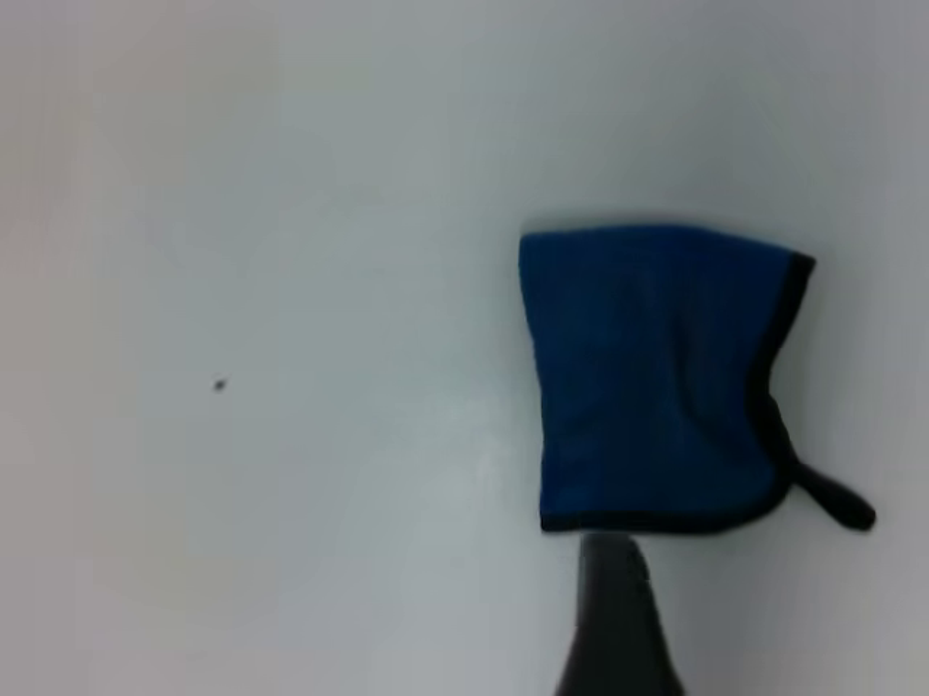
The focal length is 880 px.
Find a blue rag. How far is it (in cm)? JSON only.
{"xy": [659, 322], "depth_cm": 32.1}
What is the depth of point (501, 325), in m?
0.336
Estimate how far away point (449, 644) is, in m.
0.358
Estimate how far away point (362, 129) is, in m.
0.326
